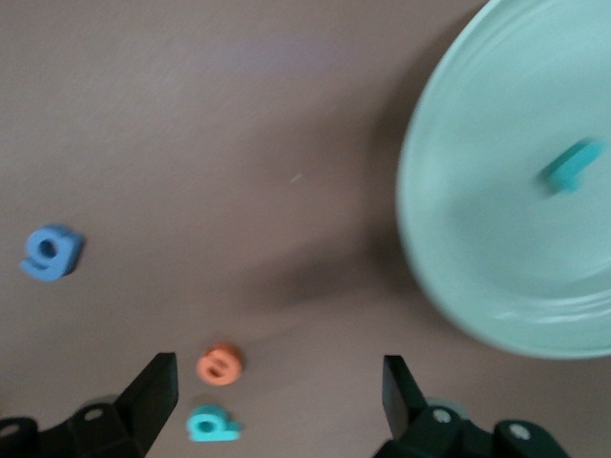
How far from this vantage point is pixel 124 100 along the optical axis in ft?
0.610

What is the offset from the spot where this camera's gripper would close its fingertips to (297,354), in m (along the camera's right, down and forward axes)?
(0.004, 0.019, 0.069)

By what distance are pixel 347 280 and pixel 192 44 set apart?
0.148m

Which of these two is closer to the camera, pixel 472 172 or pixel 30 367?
pixel 472 172

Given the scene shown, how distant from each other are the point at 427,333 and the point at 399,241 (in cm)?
6.4

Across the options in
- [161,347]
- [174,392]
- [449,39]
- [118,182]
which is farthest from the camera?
[161,347]

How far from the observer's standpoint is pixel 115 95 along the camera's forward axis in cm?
18.5

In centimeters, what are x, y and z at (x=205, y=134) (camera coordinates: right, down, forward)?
(-5.3, -5.0, 19.0)

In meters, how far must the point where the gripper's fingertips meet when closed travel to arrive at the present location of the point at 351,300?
0.069

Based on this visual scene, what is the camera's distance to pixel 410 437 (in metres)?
0.096

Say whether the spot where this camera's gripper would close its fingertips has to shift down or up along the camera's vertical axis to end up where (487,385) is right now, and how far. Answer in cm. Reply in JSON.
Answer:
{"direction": "down", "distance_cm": 4.1}

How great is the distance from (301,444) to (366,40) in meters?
0.257

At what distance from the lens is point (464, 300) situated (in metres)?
0.197

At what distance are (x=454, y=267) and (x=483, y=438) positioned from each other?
10.7 cm

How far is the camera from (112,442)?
0.095 m

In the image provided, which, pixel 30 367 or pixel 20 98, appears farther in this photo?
pixel 30 367

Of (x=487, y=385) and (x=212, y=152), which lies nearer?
(x=212, y=152)

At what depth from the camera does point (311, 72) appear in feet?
0.590

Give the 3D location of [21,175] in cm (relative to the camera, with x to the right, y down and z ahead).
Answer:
(-15.6, -3.0, 19.9)

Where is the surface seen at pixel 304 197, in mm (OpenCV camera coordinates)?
(-2, -18, 200)

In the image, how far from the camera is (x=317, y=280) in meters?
0.215

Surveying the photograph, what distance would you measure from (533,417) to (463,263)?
0.443 feet

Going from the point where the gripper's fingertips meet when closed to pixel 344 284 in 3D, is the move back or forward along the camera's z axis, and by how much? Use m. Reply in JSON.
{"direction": "forward", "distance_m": 0.052}

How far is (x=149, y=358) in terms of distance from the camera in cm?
23.6

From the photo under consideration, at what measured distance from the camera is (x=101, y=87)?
0.604 feet

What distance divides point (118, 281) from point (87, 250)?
0.083ft

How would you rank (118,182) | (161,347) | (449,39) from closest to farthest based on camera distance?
(449,39) → (118,182) → (161,347)
